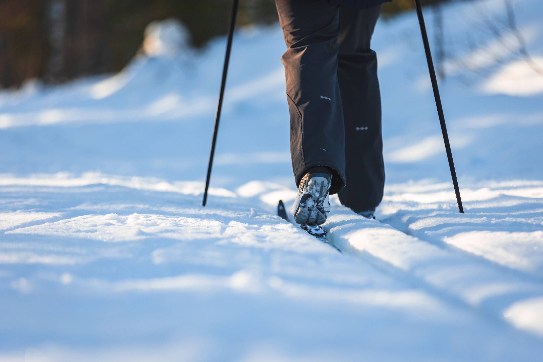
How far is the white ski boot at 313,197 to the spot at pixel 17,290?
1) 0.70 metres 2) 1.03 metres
2

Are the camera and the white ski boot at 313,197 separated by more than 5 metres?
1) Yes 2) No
2

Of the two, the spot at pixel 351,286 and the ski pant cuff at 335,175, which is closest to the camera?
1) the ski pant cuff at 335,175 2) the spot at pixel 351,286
2

